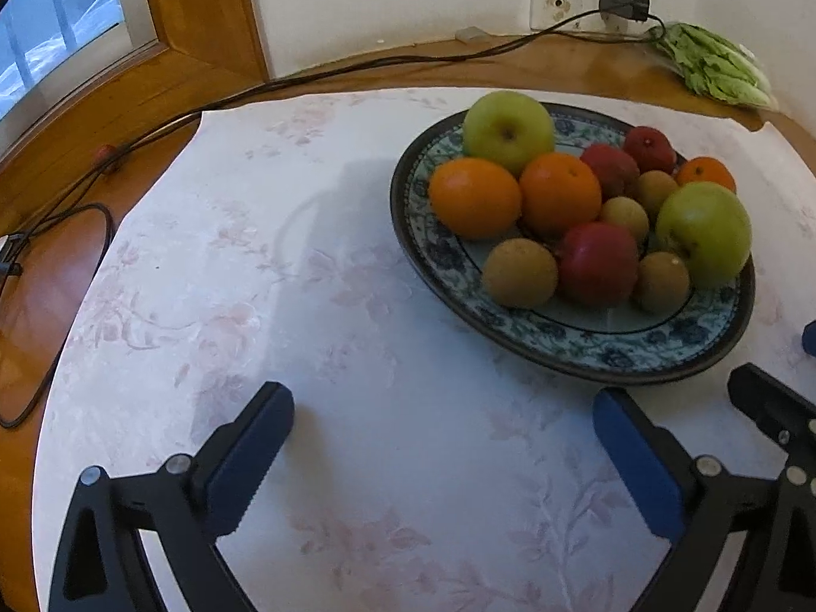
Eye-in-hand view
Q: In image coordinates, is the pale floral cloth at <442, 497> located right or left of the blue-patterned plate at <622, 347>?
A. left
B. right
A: A.
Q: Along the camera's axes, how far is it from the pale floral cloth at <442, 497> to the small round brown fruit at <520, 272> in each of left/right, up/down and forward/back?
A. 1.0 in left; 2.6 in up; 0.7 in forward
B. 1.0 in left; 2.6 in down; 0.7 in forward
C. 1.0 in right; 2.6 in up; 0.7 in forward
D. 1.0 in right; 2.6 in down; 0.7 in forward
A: C.
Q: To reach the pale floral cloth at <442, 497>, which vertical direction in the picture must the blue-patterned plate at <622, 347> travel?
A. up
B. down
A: B.
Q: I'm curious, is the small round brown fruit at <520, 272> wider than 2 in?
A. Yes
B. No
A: B.
